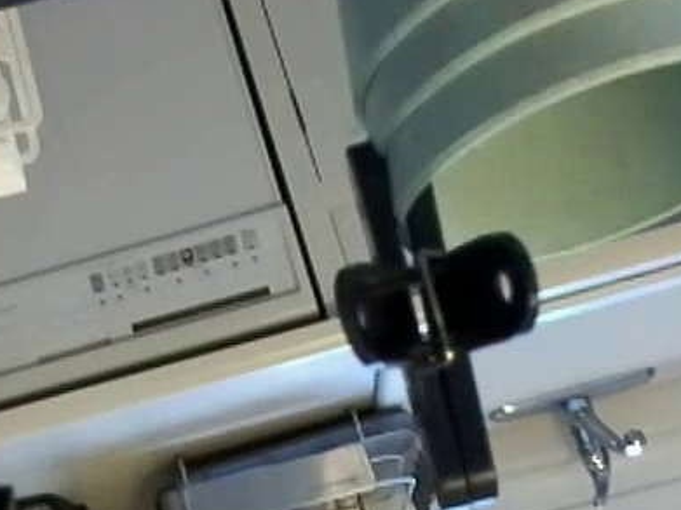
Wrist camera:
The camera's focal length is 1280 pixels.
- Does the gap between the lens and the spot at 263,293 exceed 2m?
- No
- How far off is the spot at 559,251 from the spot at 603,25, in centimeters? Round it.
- ~8cm
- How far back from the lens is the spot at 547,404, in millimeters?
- I'd estimate 2119mm.
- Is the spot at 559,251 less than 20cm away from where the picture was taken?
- No
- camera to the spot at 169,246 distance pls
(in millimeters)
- Roughly 1634mm.
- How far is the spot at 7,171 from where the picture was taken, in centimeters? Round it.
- Looks like 62cm.
